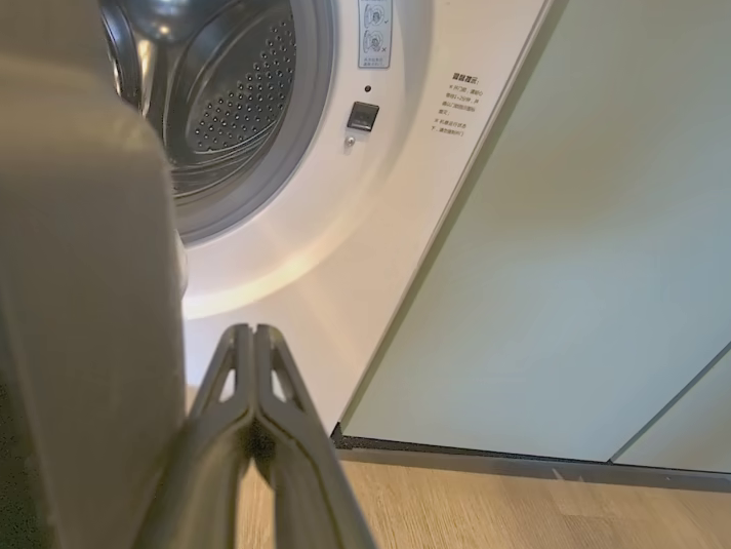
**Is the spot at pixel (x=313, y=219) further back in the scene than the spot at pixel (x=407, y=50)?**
yep

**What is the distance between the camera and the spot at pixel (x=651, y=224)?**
Seen from the camera, the spot at pixel (x=651, y=224) lies at a depth of 53 centimeters.

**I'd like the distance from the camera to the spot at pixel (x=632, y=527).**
The image puts the spot at pixel (x=632, y=527) at a depth of 84 centimeters.

